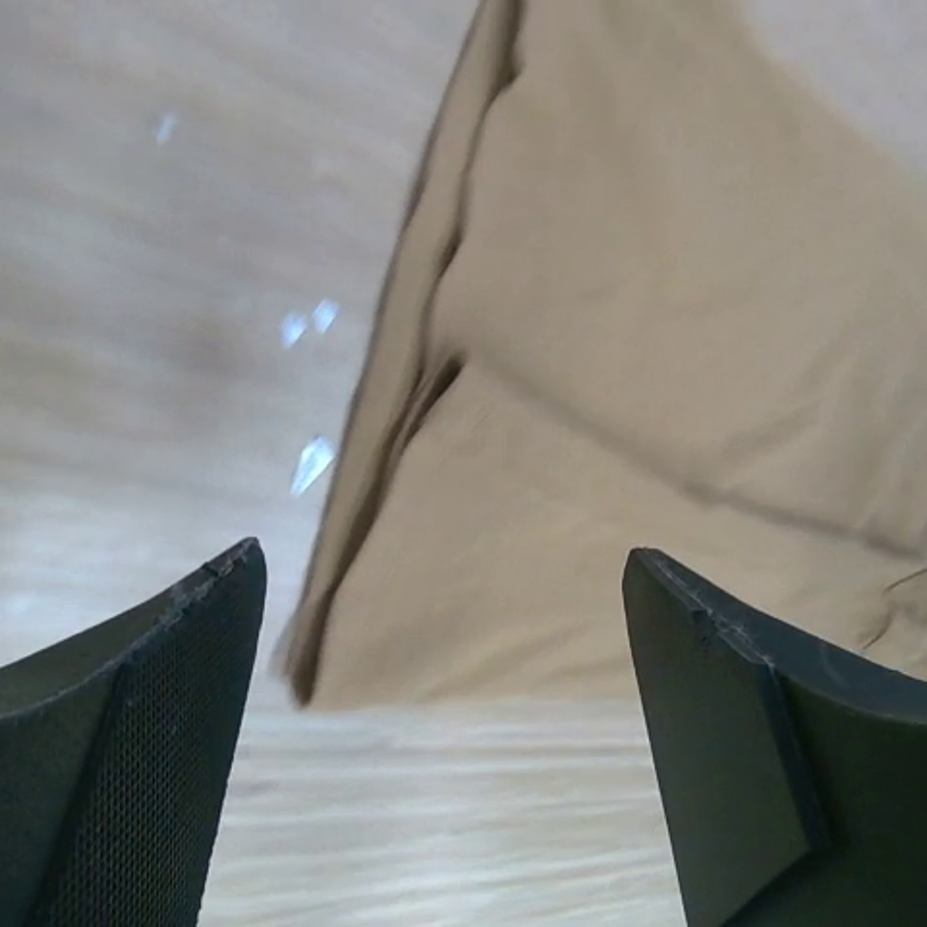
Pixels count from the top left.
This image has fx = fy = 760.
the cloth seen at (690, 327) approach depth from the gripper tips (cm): 15.1
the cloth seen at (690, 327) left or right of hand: right
